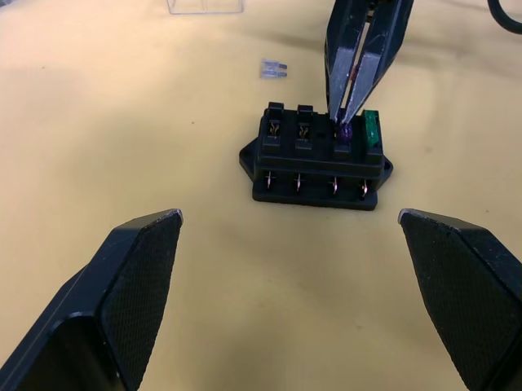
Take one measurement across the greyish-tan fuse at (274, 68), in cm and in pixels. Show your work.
True span: about 1.9 cm
Opposite edges: (261, 68), (286, 68)
Apparent span = 286 - 261 = 25 px
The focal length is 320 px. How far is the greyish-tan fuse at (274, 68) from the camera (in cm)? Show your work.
Depth = focal length * true span / apparent span = 320 * 1.9 / 25 = 24.3 cm
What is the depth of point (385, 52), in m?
0.141
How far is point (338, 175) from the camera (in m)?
0.155
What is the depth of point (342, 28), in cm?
14.8
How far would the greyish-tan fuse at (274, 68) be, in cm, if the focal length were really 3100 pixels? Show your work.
Depth = focal length * true span / apparent span = 3100 * 1.9 / 25 = 235.6 cm
